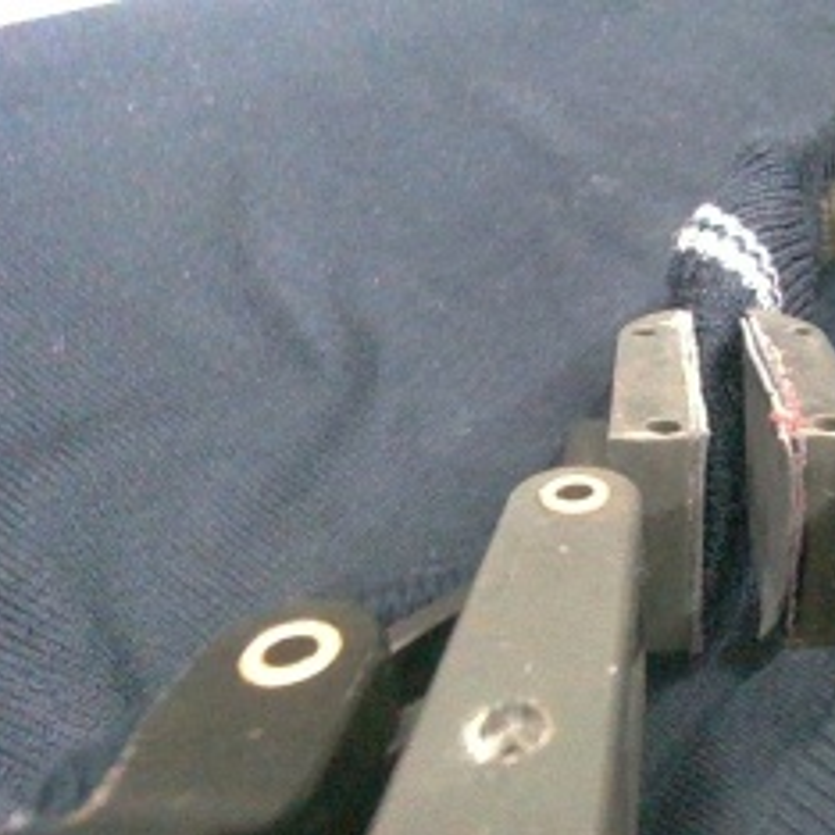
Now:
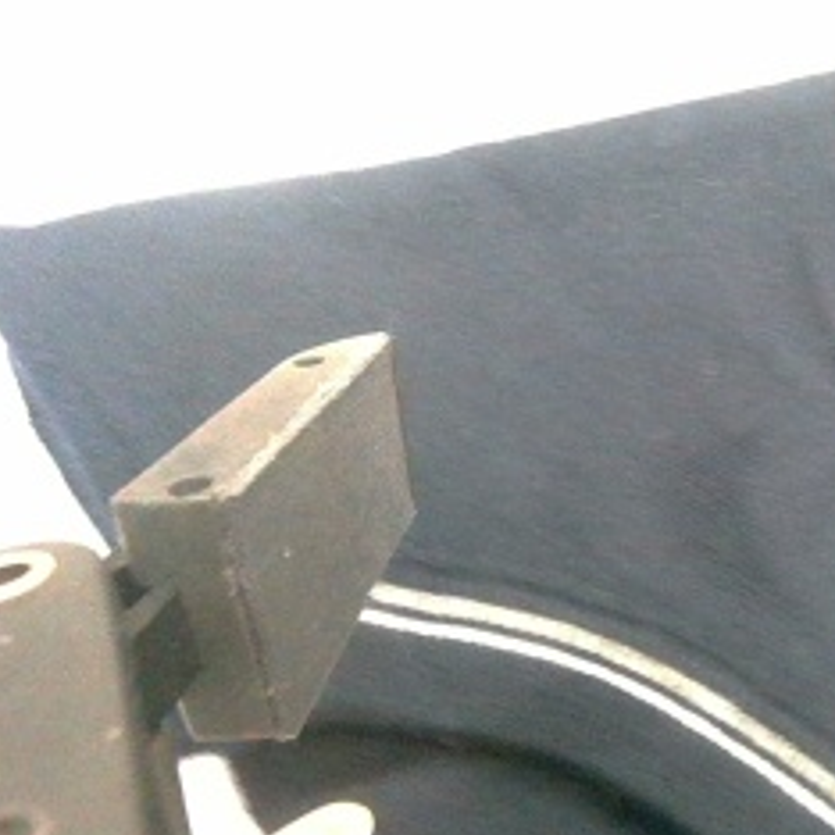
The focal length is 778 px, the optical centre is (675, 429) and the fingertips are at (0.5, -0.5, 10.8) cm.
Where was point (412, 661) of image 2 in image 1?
out of view
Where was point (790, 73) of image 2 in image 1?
out of view
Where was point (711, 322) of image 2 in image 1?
[73, 283]
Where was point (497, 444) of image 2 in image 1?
out of view
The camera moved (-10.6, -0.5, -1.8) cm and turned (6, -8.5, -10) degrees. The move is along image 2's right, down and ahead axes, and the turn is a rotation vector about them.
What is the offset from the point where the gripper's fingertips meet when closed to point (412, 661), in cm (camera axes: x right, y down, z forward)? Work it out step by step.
In image 1: out of view, so can't triangulate
Depth ≈ 12.9 cm
Right of the camera = (x - centre x) * depth / focal length = (412 - 675) * 12.9 / 778 = -4.4 cm
Down from the camera = (y - centre y) * depth / focal length = (661 - 429) * 12.9 / 778 = 3.8 cm
Offset = (right, down, depth) - fingertips = (-4.4, 3.8, 12.9) - (0.5, -0.5, 10.8) = (-4.9, 4.3, 2.1) cm
Between the fingers? no
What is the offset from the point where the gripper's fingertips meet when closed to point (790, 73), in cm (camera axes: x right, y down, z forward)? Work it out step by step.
In image 1: out of view, so can't triangulate
Depth ≈ 32.2 cm
Right of the camera ≈ 4.8 cm
Down from the camera ≈ -14.9 cm
Offset = (right, down, depth) - fingertips = (4.8, -14.9, 32.2) - (0.5, -0.5, 10.8) = (4.3, -14.4, 21.4) cm
Between the fingers? no
